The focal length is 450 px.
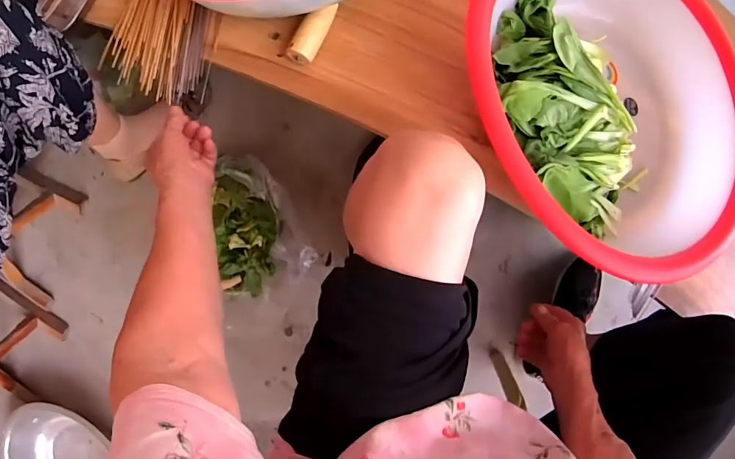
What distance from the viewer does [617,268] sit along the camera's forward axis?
39.8 cm

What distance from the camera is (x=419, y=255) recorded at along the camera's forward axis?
33.3 cm

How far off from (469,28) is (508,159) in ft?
0.40

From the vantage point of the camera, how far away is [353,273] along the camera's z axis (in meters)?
0.36

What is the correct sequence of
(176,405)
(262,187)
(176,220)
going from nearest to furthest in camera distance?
(176,405), (176,220), (262,187)

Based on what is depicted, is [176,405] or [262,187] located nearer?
[176,405]

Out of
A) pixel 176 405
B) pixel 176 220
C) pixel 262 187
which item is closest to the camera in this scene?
pixel 176 405

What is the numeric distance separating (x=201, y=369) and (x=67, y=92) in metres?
0.41

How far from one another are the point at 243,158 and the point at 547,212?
539mm

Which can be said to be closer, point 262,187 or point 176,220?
point 176,220

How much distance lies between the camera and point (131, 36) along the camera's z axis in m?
0.49

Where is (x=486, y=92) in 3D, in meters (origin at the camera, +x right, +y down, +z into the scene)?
(0.109, -0.117, 0.374)

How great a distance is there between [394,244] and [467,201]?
6.9 centimetres

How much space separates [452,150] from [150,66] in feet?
1.27

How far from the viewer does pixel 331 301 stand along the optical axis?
37.1 centimetres

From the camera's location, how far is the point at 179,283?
0.34m

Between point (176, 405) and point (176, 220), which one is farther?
point (176, 220)

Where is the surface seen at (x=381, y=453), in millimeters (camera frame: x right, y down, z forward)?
(18, 164, 310)

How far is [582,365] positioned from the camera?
44.1 cm

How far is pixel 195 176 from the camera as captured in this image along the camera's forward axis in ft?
1.33

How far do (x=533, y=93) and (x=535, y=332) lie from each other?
0.921 feet

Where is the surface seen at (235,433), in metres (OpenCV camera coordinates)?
(-0.081, 0.135, 0.268)

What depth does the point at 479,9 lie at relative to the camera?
37.6cm
